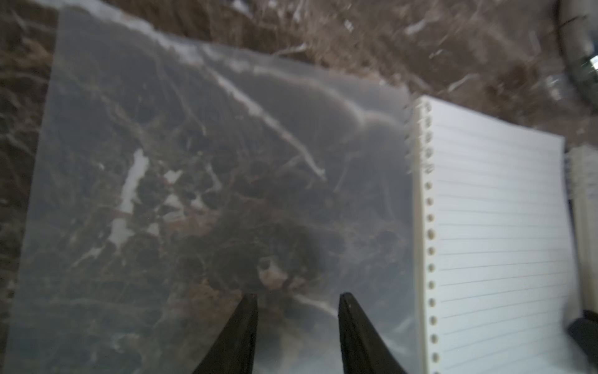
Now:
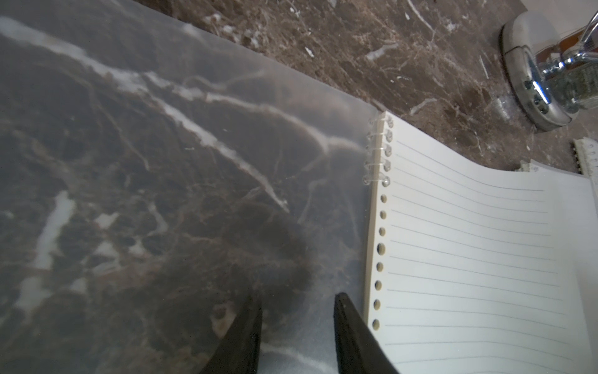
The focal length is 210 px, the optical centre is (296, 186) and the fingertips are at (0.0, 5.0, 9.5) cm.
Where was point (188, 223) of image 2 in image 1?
[238, 184]
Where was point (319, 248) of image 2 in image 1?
[353, 216]
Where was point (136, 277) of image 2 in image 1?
[197, 226]
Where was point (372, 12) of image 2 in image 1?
out of view
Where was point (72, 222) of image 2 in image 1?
[146, 175]
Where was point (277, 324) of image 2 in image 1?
[314, 280]
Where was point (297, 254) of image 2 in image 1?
[333, 220]
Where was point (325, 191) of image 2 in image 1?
[361, 163]
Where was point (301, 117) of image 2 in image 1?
[339, 91]
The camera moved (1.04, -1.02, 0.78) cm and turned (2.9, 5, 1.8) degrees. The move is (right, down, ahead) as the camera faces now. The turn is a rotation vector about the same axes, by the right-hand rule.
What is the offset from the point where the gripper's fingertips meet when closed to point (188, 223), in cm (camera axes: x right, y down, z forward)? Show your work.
In image 1: (238, 184)
Lens distortion: small
Corrected for the turn = (238, 184) rotated by (-2.9, -5, -1.8) degrees = (218, 197)
Disparity in x = 218 - 188 = 30 px
Pixels from centre = 218 - 296 = -78 px
Depth = (focal length * move right - pixels from centre * move ahead) / disparity = (210 * 1.04 - (-78) * 0.78) / 30 = (218.4 - (-60.84)) / 30 = 279.24 / 30 = 9.3 cm
Right of the camera = (x - centre x) * depth / focal length = (188 - 296) * 9.3 / 210 = -4.8 cm
Down from the camera = (y - centre y) * depth / focal length = (223 - 186) * 9.3 / 210 = 1.6 cm
From the fingertips = (right, down, depth) - fingertips = (-4.8, 1.6, 9.3) - (0.0, 5.0, 9.5) = (-4.8, -3.4, -0.2) cm
Between the fingers? no
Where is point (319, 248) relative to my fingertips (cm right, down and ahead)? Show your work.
In image 1: (353, 216)
Lens distortion: small, but non-square pixels can throw off triangulation
Estimated depth: about 11.6 cm
Right of the camera: about 1.3 cm
Down from the camera: about 3.2 cm
From the fingertips = (right, down, depth) - fingertips = (1.3, 3.2, 11.6) - (0.0, 5.0, 9.5) = (1.3, -1.8, 2.1) cm
Between the fingers? no
